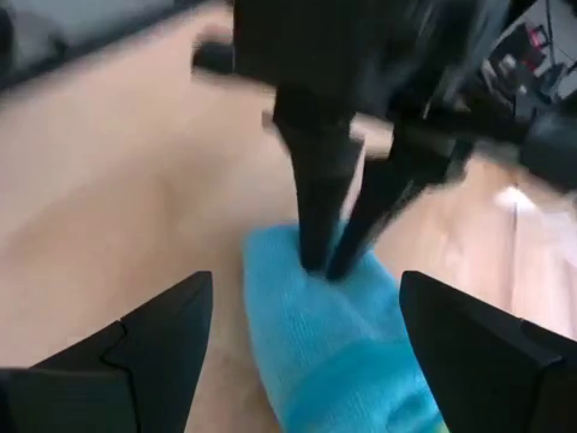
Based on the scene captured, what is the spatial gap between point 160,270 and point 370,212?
104 millimetres

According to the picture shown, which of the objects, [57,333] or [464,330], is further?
[57,333]

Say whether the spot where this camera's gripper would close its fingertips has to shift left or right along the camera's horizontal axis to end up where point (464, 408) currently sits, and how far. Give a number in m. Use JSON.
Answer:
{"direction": "right", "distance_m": 0.029}

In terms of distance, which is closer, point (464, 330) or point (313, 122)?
point (464, 330)

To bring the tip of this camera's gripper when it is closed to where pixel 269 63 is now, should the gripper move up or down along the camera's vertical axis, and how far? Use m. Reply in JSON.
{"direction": "up", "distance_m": 0.061}

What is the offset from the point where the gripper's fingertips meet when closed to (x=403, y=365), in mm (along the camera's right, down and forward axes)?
(38, 40, 45)

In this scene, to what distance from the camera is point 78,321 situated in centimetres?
15.9

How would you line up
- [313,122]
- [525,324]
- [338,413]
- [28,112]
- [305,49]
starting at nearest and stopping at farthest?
[525,324]
[305,49]
[338,413]
[313,122]
[28,112]

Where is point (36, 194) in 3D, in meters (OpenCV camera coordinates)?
(-0.118, -0.010, 0.177)

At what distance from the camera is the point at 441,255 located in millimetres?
298

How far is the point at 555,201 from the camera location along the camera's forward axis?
448mm

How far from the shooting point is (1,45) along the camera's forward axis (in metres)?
0.182

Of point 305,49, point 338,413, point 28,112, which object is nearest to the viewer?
point 305,49

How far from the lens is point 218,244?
0.688 feet

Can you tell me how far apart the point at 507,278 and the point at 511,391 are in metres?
0.295

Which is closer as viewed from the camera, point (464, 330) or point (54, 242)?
point (464, 330)

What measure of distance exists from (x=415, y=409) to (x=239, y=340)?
83 millimetres

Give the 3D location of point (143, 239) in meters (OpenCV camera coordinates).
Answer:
(-0.072, 0.012, 0.191)

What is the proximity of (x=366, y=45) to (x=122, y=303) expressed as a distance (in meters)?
0.145

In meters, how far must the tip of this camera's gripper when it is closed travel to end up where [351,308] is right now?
0.074

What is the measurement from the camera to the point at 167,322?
0.241 ft

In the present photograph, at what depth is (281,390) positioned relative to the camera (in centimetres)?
15.4

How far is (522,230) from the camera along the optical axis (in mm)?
375

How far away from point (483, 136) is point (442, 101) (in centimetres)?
2.6

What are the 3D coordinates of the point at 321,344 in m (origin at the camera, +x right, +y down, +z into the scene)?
(0.014, 0.053, 0.162)

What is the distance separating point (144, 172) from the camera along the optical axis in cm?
21.0

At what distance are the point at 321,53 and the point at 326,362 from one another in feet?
0.379
